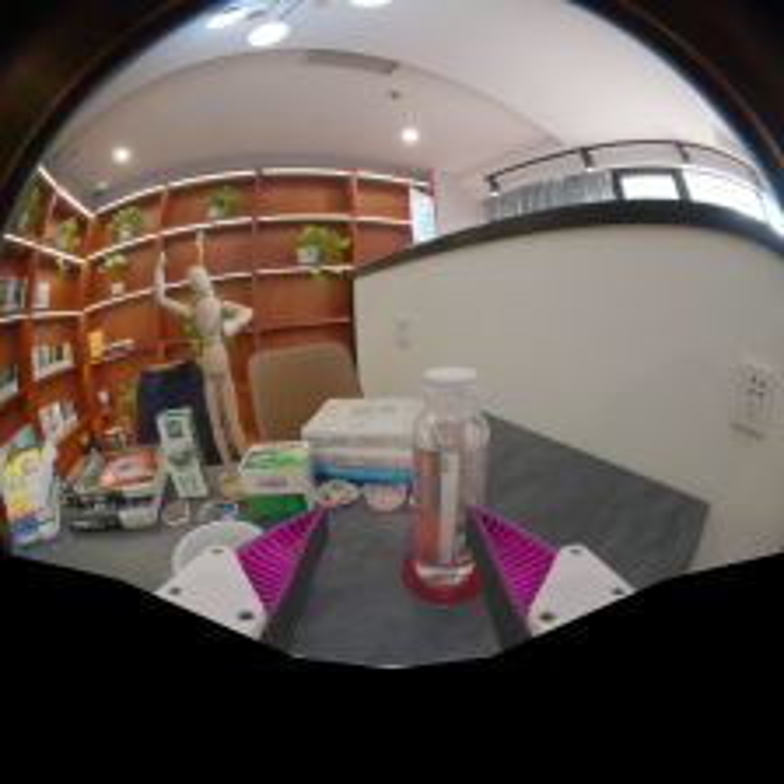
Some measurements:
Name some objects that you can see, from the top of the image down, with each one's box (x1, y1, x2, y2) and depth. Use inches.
1. green potted plant: [203, 186, 238, 220], 65.8 in
2. green potted plant: [298, 224, 350, 290], 81.9 in
3. wooden mannequin figure: [154, 231, 252, 500], 13.1 in
4. green potted plant: [182, 294, 234, 354], 70.1 in
5. brown chair: [248, 343, 364, 441], 38.7 in
6. clear plastic bottle: [413, 368, 490, 592], 7.9 in
7. white book: [301, 399, 424, 448], 17.7 in
8. green and white box: [158, 406, 210, 497], 13.4 in
9. green and white box: [238, 441, 315, 518], 12.9 in
10. white book: [312, 448, 413, 469], 16.6 in
11. round sticker: [315, 480, 360, 508], 15.9 in
12. round sticker: [364, 483, 406, 511], 15.4 in
13. white bowl: [172, 522, 262, 574], 7.5 in
14. red round coaster: [402, 553, 483, 602], 9.2 in

